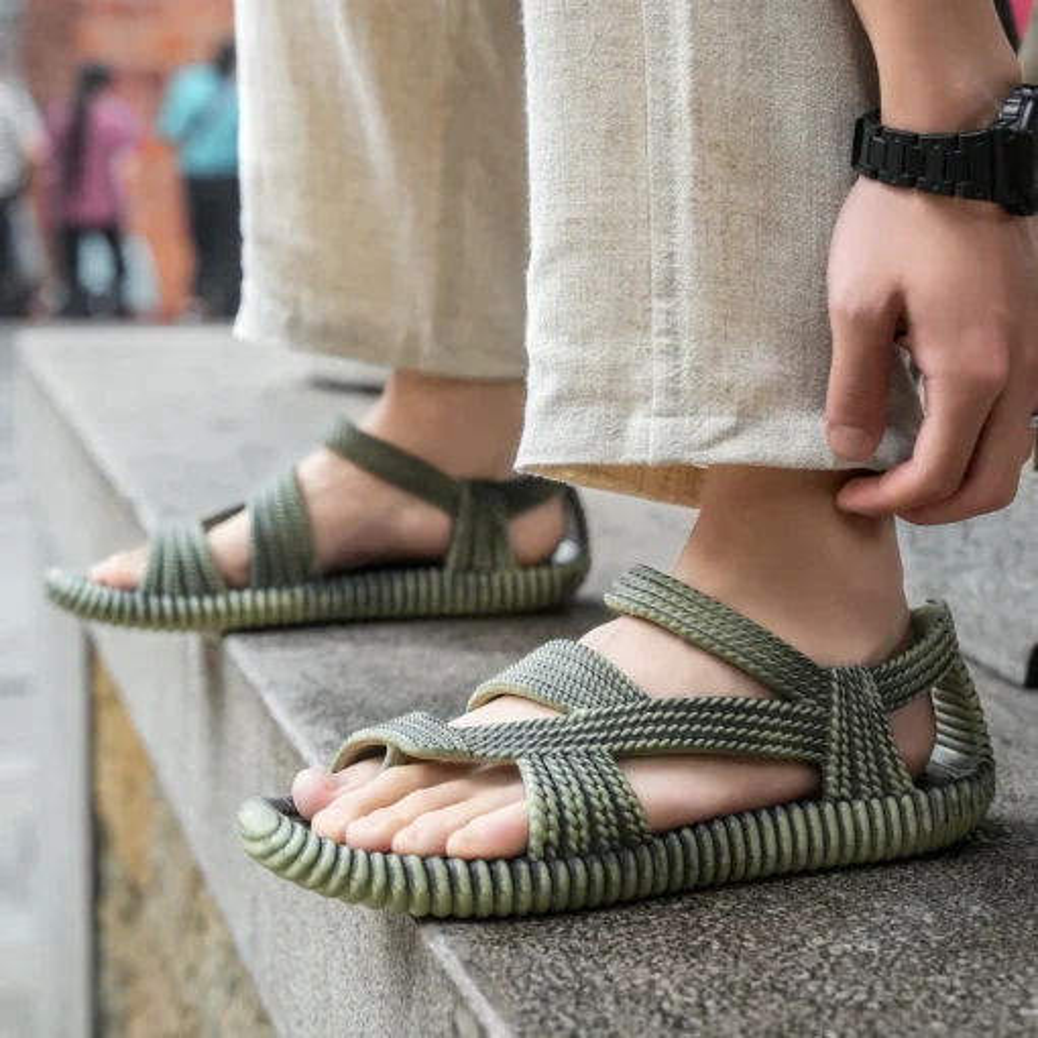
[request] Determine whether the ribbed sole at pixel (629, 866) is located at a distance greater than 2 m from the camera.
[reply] No.
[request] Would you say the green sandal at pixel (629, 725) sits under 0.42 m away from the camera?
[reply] No.
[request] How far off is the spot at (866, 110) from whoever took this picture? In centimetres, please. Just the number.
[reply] 89.2
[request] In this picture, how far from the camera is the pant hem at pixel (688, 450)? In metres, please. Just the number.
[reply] 0.879
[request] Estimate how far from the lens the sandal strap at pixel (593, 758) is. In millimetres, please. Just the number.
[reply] 878
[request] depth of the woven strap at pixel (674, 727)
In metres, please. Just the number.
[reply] 0.890
